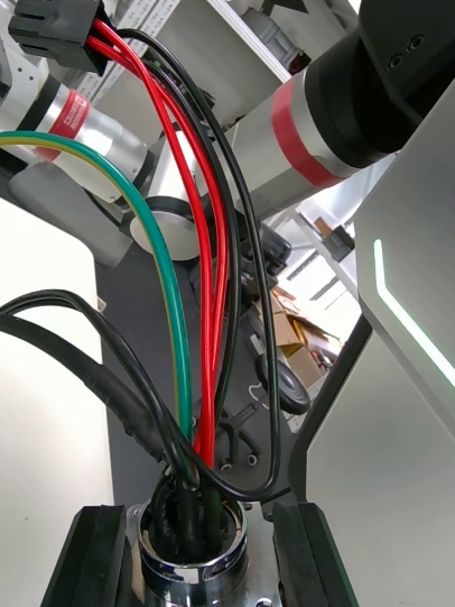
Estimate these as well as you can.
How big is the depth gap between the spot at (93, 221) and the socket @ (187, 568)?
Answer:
Approximately 166.0 centimetres.
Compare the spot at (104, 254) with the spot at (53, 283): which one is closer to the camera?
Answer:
The spot at (53, 283).
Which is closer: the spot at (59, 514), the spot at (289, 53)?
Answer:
The spot at (59, 514).
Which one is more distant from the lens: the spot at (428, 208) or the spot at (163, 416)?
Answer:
The spot at (428, 208).
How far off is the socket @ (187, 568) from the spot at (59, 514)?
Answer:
Approximately 48.0 centimetres.
